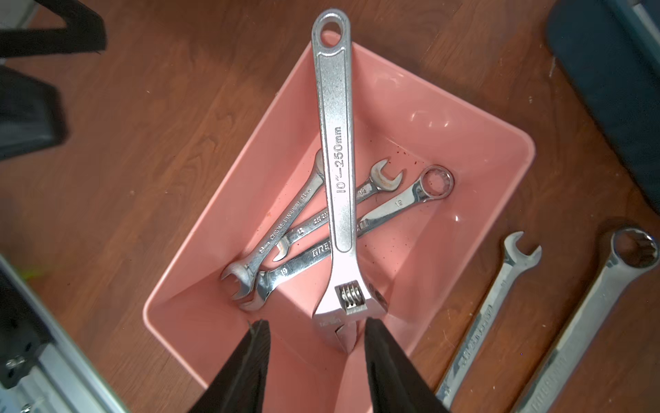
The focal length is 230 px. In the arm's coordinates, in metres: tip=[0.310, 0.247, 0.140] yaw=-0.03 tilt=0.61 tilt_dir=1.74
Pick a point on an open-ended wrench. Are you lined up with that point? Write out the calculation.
Open-ended wrench: at (244, 268)
Going straight down, the gripper lands at: (338, 287)
Offset right in the picture ≈ -0.096 m
Offset up in the picture ≈ 0.008 m
Picture right, in the arm's axes = (cos(yaw), sin(yaw)) = (cos(-0.03), sin(-0.03)) = (1.000, -0.030)
Picture up, in the arm's axes = (-sin(yaw), cos(yaw)) = (0.030, 1.000)
Move = offset right * picture right + offset up * picture up = -0.096 * (1.000, -0.030) + 0.008 * (0.030, 1.000) = (-0.096, 0.011) m
Goal = tip + move = (0.310, 0.247) + (-0.096, 0.011) = (0.214, 0.258) m
Length of the move = sqrt((-0.096)^2 + 0.011^2) = 0.097 m
Lined up (within 0.02 m)? 0.097 >= 0.02, so no
